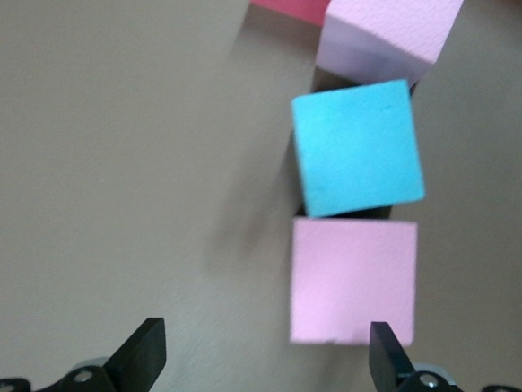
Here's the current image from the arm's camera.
Q: In the camera's view, shifting the gripper which way, left or right, would narrow the sideways gap to the lilac-pink block seen at x=353, y=268?
A: right
Q: Where would you grab the light blue block seen at x=355, y=140, its right or left side, to pull it out toward the nearest side edge of the image?
A: right
Q: Treated as a south-up map, would the light blue block seen at x=355, y=140 lie to the north of the lilac-pink block seen at x=353, y=268?
A: no
Q: If the image is covered over from the top downward, is the light blue block seen at x=355, y=140 hidden before the pink block seen at x=303, y=4?
A: no
